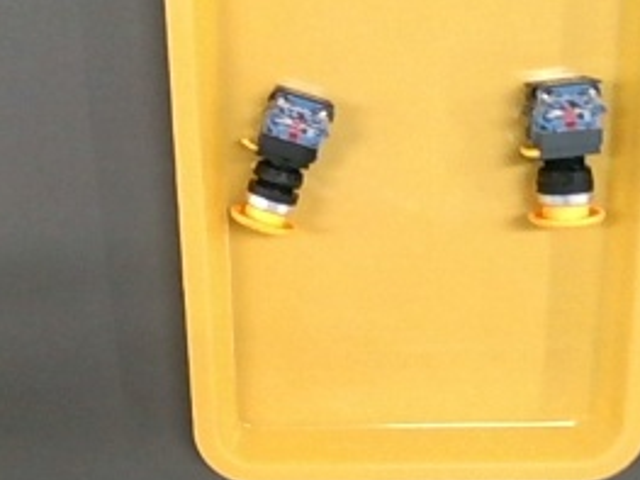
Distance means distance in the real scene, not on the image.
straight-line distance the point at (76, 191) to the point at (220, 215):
3 inches
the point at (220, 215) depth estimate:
22 inches
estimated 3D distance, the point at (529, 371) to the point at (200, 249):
8 inches
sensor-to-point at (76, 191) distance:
22 inches
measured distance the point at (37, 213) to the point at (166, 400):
6 inches
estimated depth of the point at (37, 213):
22 inches
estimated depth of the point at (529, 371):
23 inches
